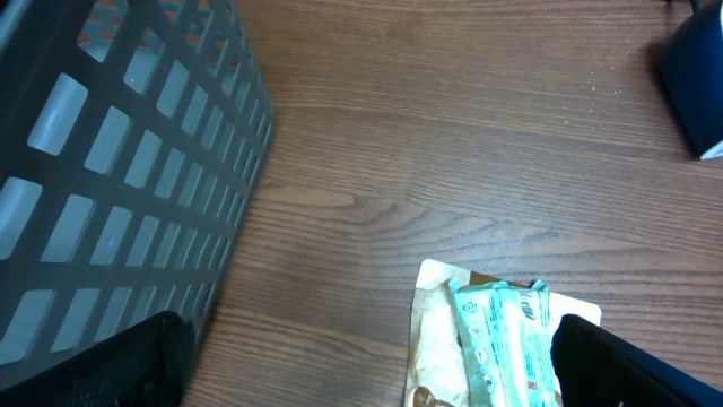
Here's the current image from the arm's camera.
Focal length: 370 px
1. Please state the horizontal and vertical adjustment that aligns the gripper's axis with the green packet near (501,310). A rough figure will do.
You'd move 4 inches right and 5 inches down.
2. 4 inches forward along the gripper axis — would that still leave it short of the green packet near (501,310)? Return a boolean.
true
